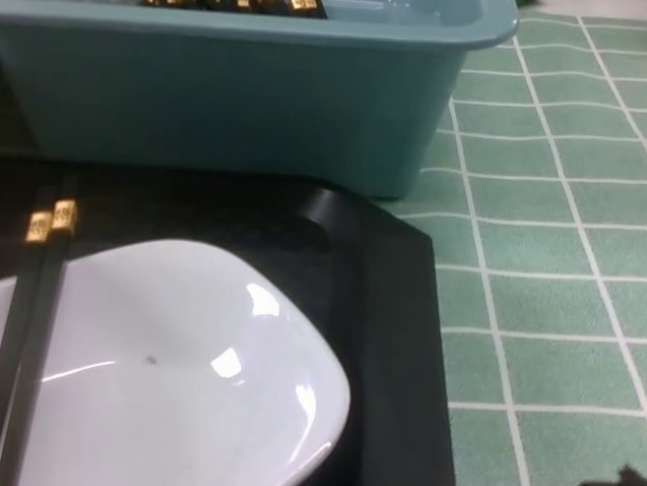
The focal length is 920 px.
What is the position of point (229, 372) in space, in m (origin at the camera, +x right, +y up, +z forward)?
(-0.031, -0.042, 0.298)

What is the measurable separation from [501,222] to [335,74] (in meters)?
0.103

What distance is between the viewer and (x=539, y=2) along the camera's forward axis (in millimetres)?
634

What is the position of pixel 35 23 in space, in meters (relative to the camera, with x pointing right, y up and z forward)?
(-0.104, 0.079, 0.346)

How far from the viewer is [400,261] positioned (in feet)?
1.071

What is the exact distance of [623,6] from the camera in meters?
0.633

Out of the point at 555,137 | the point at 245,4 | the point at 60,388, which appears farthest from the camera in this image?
the point at 245,4

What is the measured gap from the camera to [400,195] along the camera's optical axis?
1.392 feet

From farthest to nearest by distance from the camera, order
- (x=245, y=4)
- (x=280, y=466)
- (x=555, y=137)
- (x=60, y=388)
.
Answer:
(x=245, y=4) > (x=555, y=137) > (x=60, y=388) > (x=280, y=466)

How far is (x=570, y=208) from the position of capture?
1.385 feet

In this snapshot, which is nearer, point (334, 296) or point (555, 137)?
point (334, 296)

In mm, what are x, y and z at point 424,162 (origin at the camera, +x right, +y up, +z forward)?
(49, 39, 451)

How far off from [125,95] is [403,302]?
0.504 ft

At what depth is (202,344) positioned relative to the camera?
0.306 metres

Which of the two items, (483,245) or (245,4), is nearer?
(483,245)

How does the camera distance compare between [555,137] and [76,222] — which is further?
[555,137]

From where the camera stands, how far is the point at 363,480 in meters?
0.243

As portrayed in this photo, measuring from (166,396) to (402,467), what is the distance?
0.090 m

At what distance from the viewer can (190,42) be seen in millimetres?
357

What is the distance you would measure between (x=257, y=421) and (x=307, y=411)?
2.3 centimetres

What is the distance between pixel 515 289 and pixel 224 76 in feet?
0.471

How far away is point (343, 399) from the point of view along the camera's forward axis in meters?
0.260

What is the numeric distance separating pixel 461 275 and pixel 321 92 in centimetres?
9.3
